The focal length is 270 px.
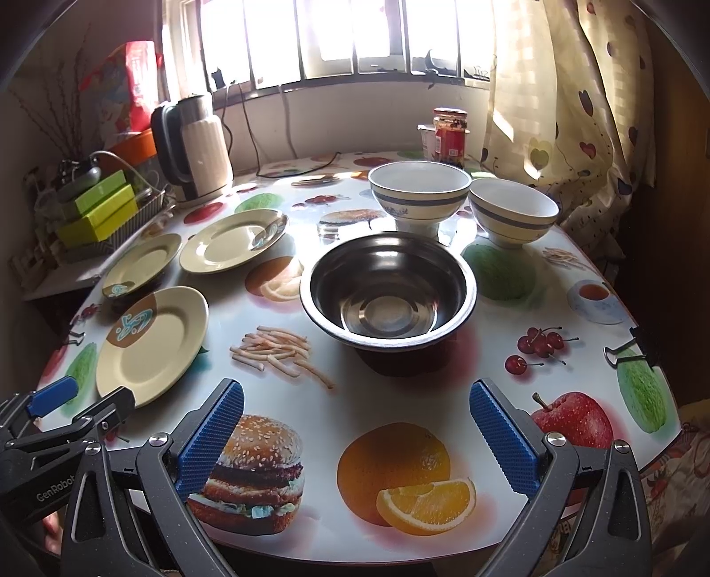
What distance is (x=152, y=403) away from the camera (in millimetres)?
166

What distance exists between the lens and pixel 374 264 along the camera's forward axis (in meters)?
0.239

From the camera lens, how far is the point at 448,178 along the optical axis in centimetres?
28.1

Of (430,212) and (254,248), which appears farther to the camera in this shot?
(254,248)

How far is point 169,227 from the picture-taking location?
41.0cm

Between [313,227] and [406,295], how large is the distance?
0.171 m

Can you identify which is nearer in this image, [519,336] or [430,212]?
[519,336]

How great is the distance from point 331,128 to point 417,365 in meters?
0.678

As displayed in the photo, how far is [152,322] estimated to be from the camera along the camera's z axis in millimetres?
229

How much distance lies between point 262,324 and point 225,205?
1.098 feet

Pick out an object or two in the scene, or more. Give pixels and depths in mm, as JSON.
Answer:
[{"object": "steel bowl", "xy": [388, 290], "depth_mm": 234}, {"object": "far-middle plate", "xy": [234, 240], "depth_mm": 320}, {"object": "red jar", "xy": [450, 136], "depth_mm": 410}]

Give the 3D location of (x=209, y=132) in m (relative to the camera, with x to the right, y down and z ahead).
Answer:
(-0.290, -0.337, 0.410)

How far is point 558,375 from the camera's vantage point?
0.158 meters

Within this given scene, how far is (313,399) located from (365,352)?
0.051m

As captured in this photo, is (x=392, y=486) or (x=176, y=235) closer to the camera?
(x=392, y=486)

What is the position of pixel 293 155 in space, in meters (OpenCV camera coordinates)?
(-0.170, -0.408, 0.669)

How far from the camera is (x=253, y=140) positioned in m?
0.630

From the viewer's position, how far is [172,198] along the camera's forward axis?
57.4 cm
